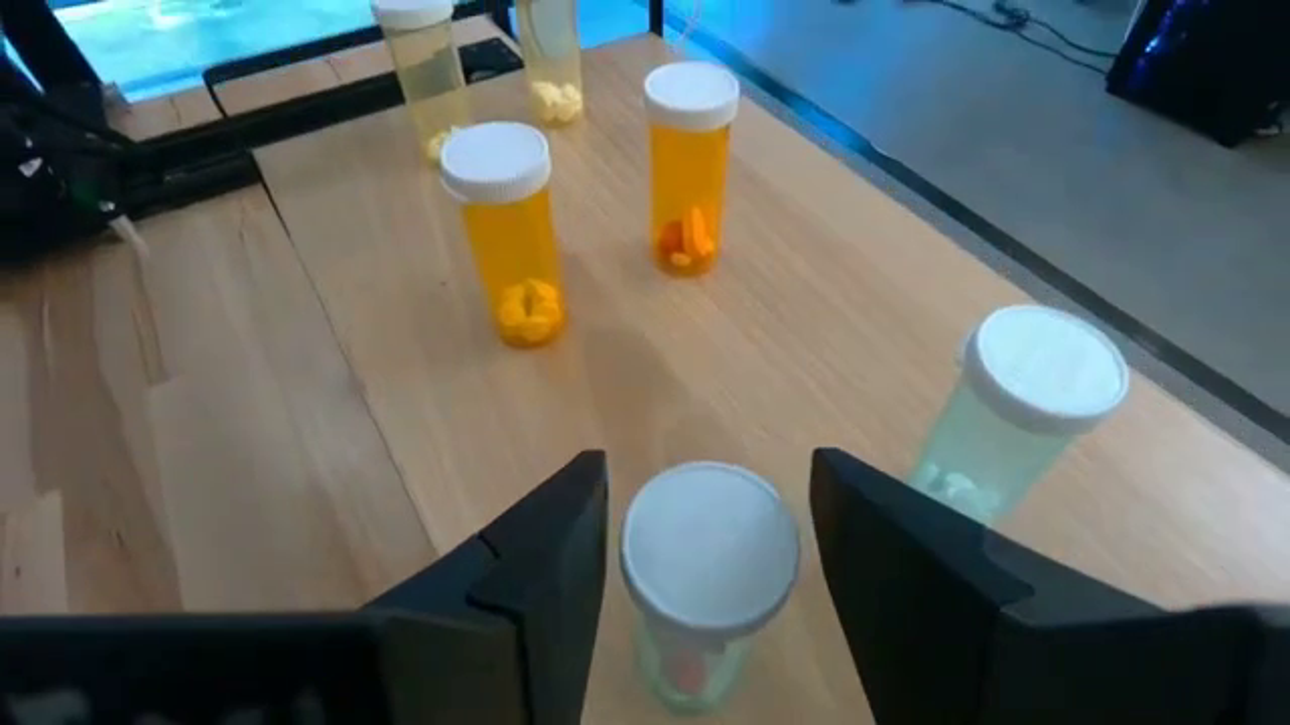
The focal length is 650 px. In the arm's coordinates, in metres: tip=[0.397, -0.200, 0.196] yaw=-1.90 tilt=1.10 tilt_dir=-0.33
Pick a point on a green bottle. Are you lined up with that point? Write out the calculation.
Green bottle: pixel (702, 585)
Where the gripper would land if lowered straight down: (720, 473)
Gap right in the image ~ -0.004 m
Gap up in the image ~ -0.022 m
Image right, in the arm's axes = (cos(yaw), sin(yaw)) = (cos(-1.90), sin(-1.90)) = (-0.323, -0.946)
Image up, in the arm's axes = (-sin(yaw), cos(yaw)) = (0.946, -0.323)
Move = gap right * image right + gap up * image up = -0.004 * (-0.323, -0.946) + (-0.022) * (0.946, -0.323) = (-0.020, 0.011) m
Goal = tip + move = (0.397, -0.200) + (-0.020, 0.011) = (0.377, -0.189) m
Distance to move = sqrt((-0.020)**2 + 0.011**2) = 0.023 m
Lined up (within 0.02 m)? 0.023 >= 0.02, so no
